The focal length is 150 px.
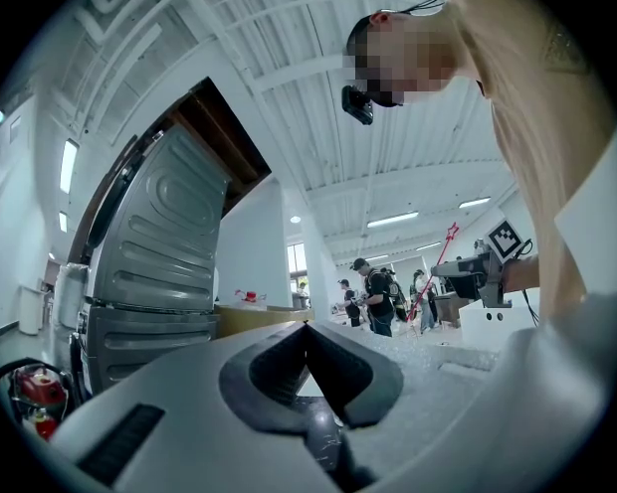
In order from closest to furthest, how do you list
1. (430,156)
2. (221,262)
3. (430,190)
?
(221,262) < (430,156) < (430,190)

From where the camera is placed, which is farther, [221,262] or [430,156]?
[430,156]

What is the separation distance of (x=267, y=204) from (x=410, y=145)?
2.225m

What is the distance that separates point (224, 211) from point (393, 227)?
368.1cm

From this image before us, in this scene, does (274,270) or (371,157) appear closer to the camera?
(274,270)

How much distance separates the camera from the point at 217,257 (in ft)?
5.618

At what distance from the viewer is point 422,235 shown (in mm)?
4221

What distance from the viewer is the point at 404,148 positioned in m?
1.755

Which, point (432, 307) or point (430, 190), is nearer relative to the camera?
point (430, 190)

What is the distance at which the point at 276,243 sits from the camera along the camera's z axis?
5.186 feet

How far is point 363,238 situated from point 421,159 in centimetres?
219.2

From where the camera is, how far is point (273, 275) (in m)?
1.466

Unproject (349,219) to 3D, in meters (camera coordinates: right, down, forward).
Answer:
(0.977, -0.648, 3.447)

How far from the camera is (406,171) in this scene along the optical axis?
82.74 inches

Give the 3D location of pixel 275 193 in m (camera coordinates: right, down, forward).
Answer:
(-0.427, -0.685, 1.838)

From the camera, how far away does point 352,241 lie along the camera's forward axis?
13.654 feet

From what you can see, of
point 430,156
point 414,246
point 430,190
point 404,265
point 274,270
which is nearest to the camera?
point 274,270

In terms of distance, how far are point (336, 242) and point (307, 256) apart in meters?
1.813

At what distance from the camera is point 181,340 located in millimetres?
396

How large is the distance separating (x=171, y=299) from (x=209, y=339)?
0.244m

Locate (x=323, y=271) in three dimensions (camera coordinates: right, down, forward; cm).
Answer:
(23.9, 39.5, 229.8)

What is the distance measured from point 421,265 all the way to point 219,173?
235.78 inches

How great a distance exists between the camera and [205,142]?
1156mm
